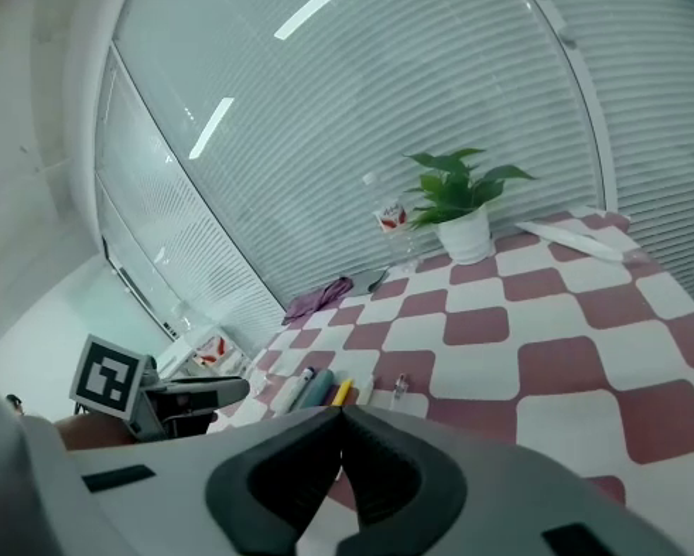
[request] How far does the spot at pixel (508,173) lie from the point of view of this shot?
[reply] Approx. 25.3 centimetres
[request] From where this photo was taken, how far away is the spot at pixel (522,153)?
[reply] Approx. 34.1 centimetres
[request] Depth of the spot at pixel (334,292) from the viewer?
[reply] Approx. 57.7 centimetres
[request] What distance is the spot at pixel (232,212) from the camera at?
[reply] Approx. 74.7 centimetres
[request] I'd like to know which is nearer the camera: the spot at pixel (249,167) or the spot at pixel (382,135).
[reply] The spot at pixel (382,135)
